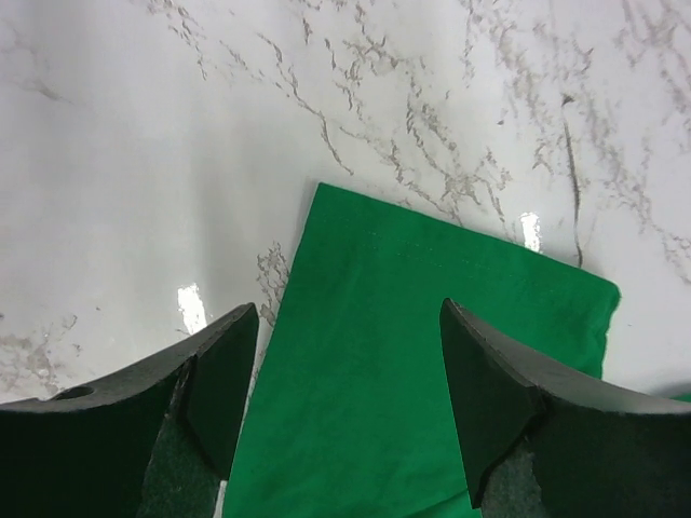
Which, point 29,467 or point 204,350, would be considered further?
point 204,350

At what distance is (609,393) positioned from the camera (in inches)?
2.85

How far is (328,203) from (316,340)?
6.2cm

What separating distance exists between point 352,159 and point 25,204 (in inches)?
5.25

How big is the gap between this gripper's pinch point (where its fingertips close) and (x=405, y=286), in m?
0.06

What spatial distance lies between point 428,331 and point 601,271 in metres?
0.10

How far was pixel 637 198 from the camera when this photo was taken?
0.22 metres

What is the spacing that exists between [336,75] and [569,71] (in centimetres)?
11.5

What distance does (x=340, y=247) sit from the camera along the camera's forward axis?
0.621ft

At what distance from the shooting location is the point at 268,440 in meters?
0.19

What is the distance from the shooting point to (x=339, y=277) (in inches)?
7.52

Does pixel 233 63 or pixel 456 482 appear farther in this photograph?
pixel 456 482

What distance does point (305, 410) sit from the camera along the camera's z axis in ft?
0.64

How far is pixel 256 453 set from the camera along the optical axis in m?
0.19

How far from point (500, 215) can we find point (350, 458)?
0.14 m

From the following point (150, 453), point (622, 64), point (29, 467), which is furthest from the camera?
point (622, 64)

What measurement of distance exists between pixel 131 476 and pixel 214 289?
0.400 ft

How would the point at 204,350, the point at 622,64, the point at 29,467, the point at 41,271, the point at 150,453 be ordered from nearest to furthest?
the point at 29,467, the point at 150,453, the point at 204,350, the point at 41,271, the point at 622,64

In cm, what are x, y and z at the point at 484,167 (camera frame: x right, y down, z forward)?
(6.3, -4.4, 20.1)

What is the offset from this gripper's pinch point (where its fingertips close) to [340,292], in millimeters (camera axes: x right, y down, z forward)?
(-3, -4, 43)

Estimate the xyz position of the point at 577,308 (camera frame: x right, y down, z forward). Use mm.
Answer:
(110, 23, 206)

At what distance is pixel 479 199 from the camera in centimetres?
20.2

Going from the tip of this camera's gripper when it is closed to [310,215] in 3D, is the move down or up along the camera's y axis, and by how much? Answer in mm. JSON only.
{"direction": "up", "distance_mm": 38}

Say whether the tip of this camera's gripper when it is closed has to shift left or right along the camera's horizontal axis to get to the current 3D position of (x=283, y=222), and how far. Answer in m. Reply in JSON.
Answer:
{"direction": "left", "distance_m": 0.028}

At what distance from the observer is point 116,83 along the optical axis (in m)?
0.17

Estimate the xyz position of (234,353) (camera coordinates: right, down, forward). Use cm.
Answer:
(-3.3, 2.6, 12.0)

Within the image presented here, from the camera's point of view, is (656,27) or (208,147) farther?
(656,27)
